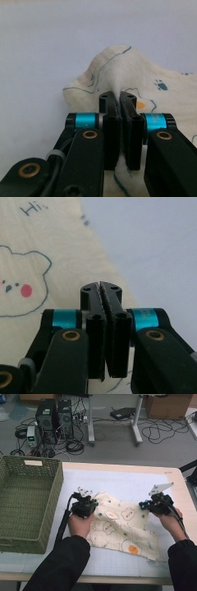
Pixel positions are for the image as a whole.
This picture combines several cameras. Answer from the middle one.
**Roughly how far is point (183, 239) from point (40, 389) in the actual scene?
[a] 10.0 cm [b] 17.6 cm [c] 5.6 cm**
b

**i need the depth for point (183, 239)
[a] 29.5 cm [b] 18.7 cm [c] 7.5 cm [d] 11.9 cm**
b

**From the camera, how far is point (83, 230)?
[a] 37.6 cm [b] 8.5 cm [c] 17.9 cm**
c

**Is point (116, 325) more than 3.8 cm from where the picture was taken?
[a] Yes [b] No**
a

